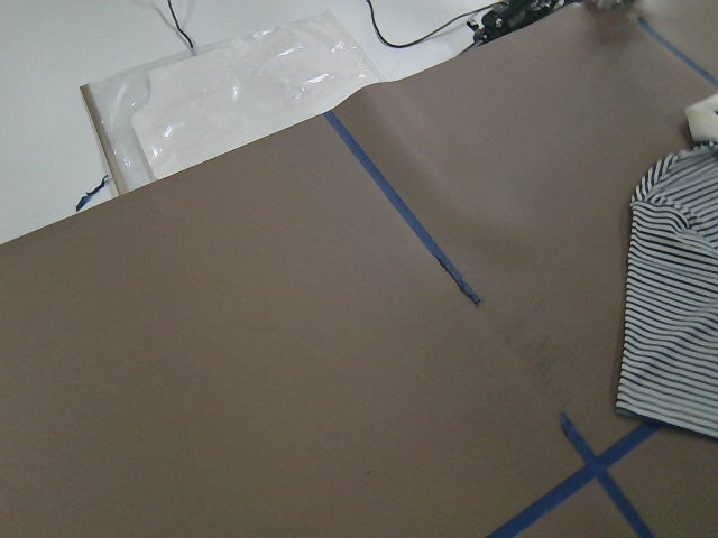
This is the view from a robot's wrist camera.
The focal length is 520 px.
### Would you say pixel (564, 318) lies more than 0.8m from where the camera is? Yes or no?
No.

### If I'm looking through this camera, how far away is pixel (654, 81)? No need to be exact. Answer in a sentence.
The camera is separated from pixel (654, 81) by 0.58m.

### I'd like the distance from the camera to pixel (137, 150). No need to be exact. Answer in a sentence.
Measured from the camera, pixel (137, 150) is 0.64m away.

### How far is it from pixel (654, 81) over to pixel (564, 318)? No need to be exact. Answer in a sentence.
The actual distance between pixel (654, 81) and pixel (564, 318) is close to 0.33m.

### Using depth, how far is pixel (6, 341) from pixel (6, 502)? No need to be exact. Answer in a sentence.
Pixel (6, 341) and pixel (6, 502) are 0.12m apart.

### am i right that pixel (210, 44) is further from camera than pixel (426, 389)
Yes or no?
Yes.

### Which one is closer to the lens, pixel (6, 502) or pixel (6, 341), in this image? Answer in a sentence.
In the comparison between pixel (6, 502) and pixel (6, 341), the closer to the camera is pixel (6, 502).

